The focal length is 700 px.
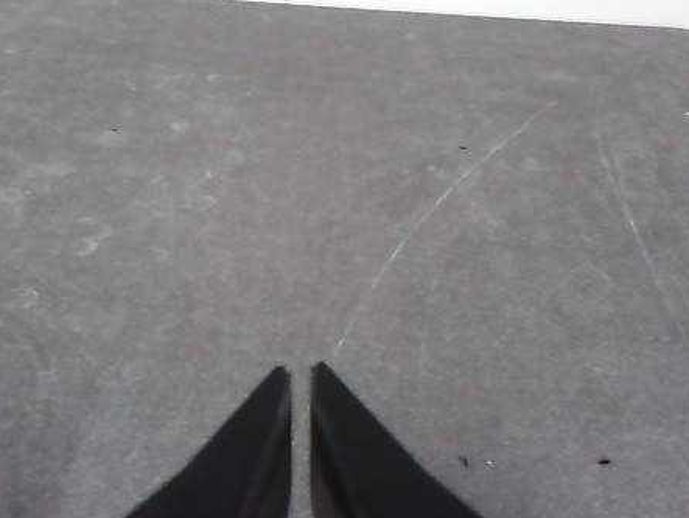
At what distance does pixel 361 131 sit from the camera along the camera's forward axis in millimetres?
473

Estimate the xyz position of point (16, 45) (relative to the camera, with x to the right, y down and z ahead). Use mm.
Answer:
(-253, -165, 520)

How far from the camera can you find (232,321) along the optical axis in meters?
0.307

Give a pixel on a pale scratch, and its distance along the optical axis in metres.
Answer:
[398,248], 0.367 metres

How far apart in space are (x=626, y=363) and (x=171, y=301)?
0.201 m

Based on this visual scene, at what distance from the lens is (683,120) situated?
0.547 metres

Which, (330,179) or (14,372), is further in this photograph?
(330,179)

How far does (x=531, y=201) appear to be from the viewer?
422mm

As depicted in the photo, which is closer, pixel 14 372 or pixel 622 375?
pixel 14 372

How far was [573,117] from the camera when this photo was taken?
529 millimetres

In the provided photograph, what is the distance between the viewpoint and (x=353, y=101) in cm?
51.0

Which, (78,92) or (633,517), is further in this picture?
(78,92)

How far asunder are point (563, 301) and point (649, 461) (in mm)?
91

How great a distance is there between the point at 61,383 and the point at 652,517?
0.717ft

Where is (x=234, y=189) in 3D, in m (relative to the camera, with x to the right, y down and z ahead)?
(-0.063, -0.040, 0.395)

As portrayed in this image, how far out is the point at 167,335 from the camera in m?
0.294

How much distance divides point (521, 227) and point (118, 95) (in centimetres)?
28.2

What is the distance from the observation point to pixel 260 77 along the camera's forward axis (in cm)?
52.9
